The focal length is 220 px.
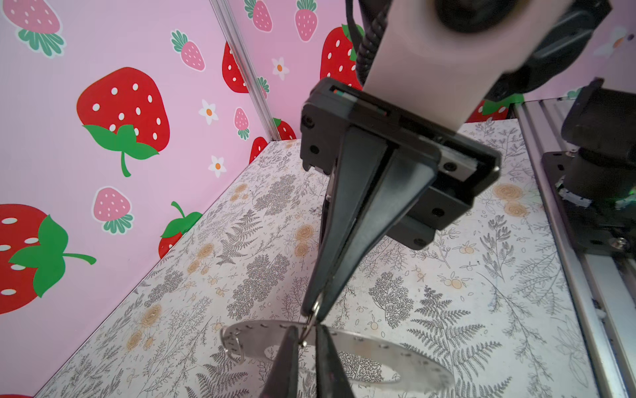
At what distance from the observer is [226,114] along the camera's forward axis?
712 millimetres

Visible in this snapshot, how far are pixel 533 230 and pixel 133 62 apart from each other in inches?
31.84

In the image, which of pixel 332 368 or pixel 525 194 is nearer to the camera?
pixel 332 368

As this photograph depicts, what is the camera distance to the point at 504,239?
12.52 inches

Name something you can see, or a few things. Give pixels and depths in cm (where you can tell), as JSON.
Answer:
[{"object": "keys", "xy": [310, 322], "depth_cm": 9.0}, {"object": "keyring", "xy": [396, 347]}, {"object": "small wire ring", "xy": [235, 350]}]

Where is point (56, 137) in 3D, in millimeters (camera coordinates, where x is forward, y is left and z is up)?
(409, 464, 124)

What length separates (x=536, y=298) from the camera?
260 millimetres

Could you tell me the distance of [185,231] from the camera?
623mm

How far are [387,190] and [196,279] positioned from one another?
46.7 cm

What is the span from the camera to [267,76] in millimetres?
747

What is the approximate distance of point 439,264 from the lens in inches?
12.68

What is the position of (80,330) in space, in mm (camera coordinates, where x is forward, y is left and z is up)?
(452, 466, -232)

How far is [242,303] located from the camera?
0.38 metres

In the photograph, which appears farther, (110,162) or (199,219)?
(199,219)

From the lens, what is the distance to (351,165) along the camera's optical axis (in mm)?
102

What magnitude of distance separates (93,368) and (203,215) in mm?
351

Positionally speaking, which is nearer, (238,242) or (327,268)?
(327,268)

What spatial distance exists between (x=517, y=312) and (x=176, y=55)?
0.82 m
